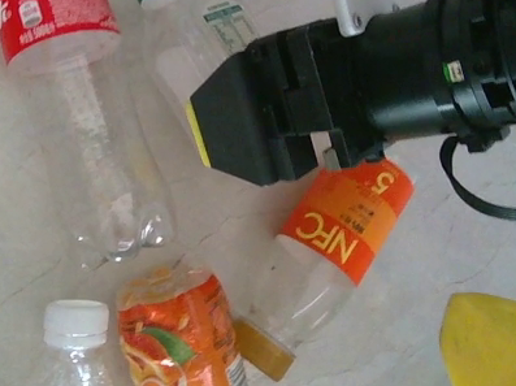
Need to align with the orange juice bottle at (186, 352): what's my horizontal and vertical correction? left 0.3 inches, down 5.4 inches
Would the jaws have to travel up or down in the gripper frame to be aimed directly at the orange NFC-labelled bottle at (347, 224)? down
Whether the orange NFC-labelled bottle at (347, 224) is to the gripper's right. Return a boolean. true
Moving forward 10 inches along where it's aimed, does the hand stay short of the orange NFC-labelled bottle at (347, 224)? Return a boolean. false
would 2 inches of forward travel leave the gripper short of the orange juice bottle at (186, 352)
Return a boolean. true
